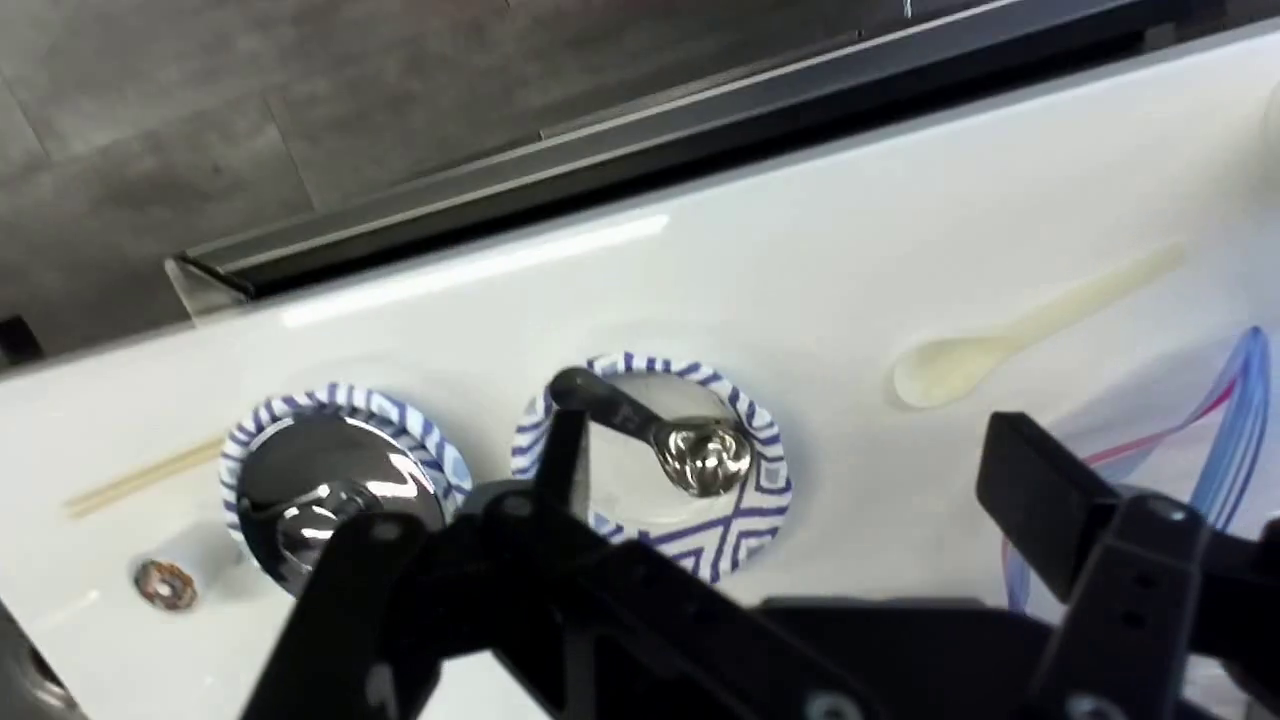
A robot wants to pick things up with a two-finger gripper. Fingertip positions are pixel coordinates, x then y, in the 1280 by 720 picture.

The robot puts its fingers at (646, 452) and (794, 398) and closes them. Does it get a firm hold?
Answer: Yes

